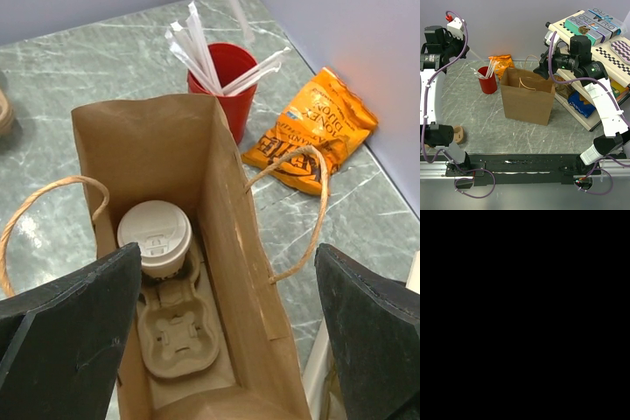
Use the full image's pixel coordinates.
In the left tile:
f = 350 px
Must the jaws be moved left so they line up with the tall brown paper bag at x=165, y=149? Return a boolean.
Answer: true
The brown moulded-pulp carrier tray at x=178, y=332: left or right of the hand?
Answer: left
Along the approach direction, how far is the tall brown paper bag at x=165, y=149 past the fingertips in inches? Round it. Say it as you would aloud.
Answer: seven inches
how far till the fingertips are even with the brown moulded-pulp carrier tray at x=178, y=332
(Unit: inches) Round it. Say it as you would aloud.
Answer: four inches
